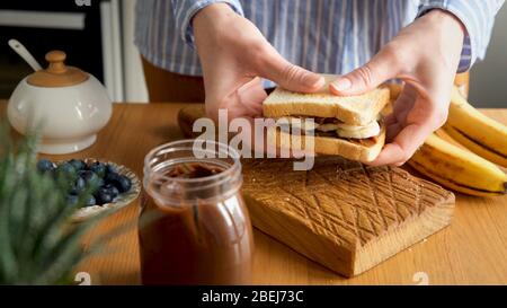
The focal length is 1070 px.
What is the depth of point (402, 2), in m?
1.216
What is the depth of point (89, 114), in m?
1.112
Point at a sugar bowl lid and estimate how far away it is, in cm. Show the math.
Position in the image: (58, 72)
Endpoints: (28, 77), (87, 73)
Size in the image = √((87 - 28)² + (77 - 73)²) = 59 px
Actual size ≈ 6.1 cm
Distance = focal length × actual size / size in the image = 1070 × 6.1 / 59 = 110.6 cm
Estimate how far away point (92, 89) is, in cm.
112.3
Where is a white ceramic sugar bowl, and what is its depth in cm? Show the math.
Position in the image: (60, 106)
Endpoints: (14, 91), (107, 121)
Size in the image = √((107 - 14)² + (121 - 91)²) = 98 px
Actual size ≈ 10.1 cm
Distance = focal length × actual size / size in the image = 1070 × 10.1 / 98 = 110.3 cm
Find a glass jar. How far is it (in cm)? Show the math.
Position in the image: (194, 217)
Endpoints: (187, 140), (199, 283)
Size in the image = √((199 - 187)² + (283 - 140)²) = 144 px
Actual size ≈ 11.1 cm
Distance = focal length × actual size / size in the image = 1070 × 11.1 / 144 = 82.5 cm
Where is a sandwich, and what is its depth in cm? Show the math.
Position in the image: (329, 121)
Endpoints: (263, 113), (384, 128)
Size in the image = √((384 - 263)² + (128 - 113)²) = 122 px
Actual size ≈ 11.6 cm
Distance = focal length × actual size / size in the image = 1070 × 11.6 / 122 = 101.7 cm
